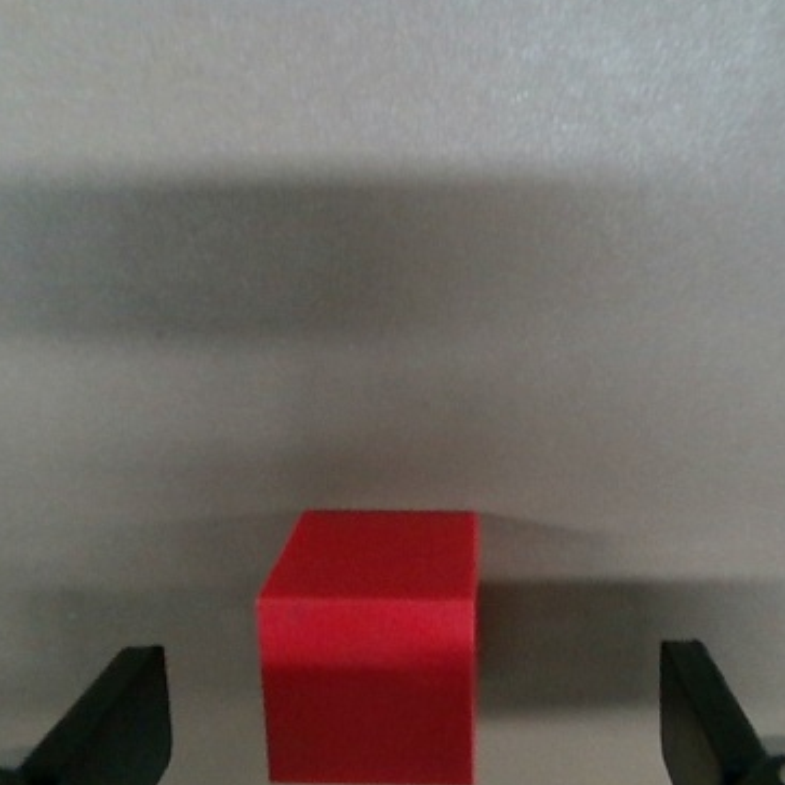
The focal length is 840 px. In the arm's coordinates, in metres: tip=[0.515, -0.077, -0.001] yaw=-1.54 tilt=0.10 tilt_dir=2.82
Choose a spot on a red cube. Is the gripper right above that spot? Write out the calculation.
Red cube: pixel (366, 600)
Where the gripper would land: (415, 658)
Gap right in the picture: about -0.004 m
Gap up in the picture: about 0.027 m
Picture right, in the arm's axes = (cos(yaw), sin(yaw)) = (cos(-1.54), sin(-1.54)) = (0.031, -1.000)
Picture up, in the arm's axes = (-sin(yaw), cos(yaw)) = (1.000, 0.031)
Move = gap right * picture right + gap up * picture up = -0.004 * (0.031, -1.000) + 0.027 * (1.000, 0.031) = (0.027, 0.005) m
New position = tip + move = (0.515, -0.077) + (0.027, 0.005) = (0.542, -0.072) m
Length of the move = sqrt(0.027^2 + 0.005^2) = 0.027 m
Lined up (within 0.02 m)? 0.027 >= 0.02, so no
